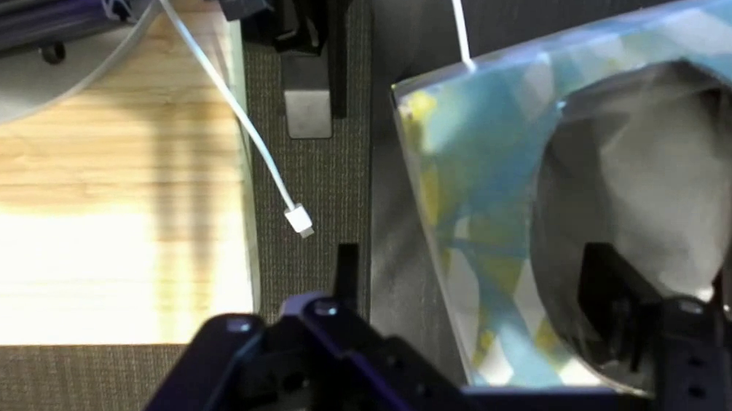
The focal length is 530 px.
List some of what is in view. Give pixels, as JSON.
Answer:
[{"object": "white cable", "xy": [221, 81]}]

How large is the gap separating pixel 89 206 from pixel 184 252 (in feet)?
0.163

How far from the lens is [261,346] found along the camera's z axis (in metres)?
0.110

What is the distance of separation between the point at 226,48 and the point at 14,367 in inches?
50.36

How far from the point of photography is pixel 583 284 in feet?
0.534

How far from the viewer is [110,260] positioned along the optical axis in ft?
0.876

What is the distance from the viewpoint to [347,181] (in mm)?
283

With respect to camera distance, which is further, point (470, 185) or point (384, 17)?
point (384, 17)

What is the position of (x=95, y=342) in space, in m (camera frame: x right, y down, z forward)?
(-0.140, 0.071, 0.278)

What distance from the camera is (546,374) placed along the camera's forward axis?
0.497 ft

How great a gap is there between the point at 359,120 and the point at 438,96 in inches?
5.81

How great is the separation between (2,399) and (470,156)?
145.9cm

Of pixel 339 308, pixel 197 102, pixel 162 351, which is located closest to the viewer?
pixel 339 308

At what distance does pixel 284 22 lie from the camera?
0.282m

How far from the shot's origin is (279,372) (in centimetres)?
11.2

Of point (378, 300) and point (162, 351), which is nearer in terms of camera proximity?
point (378, 300)

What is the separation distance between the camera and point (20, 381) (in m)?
1.210

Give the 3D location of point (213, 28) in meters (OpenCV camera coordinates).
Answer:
(-0.067, -0.078, 0.238)
